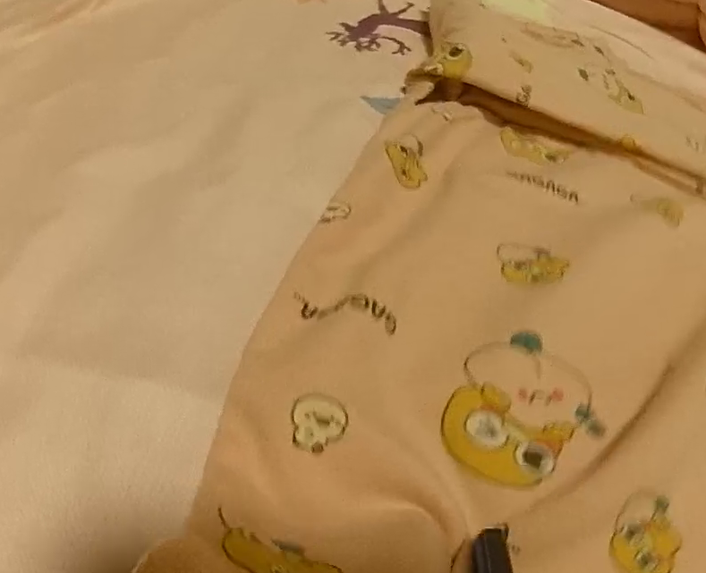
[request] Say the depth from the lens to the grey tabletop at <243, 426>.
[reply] Not in view.
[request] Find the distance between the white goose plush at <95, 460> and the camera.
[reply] Not in view.
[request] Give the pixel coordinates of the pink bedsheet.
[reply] <10, 196>
